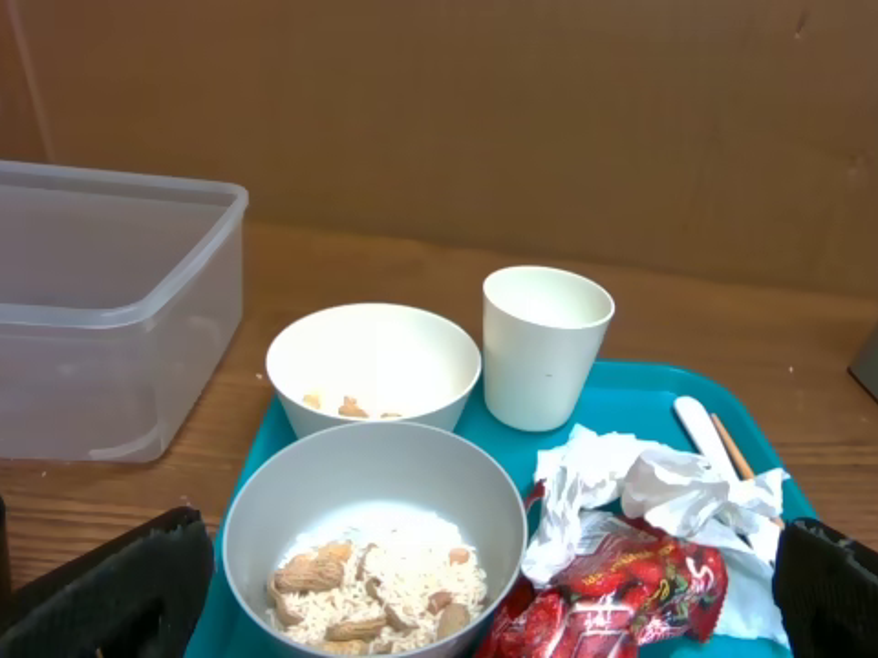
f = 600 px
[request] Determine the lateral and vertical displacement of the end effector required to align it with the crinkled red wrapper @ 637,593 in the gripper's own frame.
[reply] 2.0 in to the right; 4.2 in down
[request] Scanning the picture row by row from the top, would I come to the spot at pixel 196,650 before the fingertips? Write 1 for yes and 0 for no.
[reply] 0
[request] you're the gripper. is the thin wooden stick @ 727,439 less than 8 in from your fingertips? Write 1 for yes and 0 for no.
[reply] 0
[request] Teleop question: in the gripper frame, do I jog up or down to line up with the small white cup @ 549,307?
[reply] down
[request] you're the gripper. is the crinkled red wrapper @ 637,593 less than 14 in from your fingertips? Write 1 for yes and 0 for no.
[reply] 1
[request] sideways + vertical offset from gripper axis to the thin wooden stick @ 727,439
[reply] 5.9 in to the right; 6.2 in down
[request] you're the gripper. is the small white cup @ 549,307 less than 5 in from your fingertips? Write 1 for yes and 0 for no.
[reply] 0
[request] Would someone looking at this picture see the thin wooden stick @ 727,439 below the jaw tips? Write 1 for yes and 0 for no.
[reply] 0
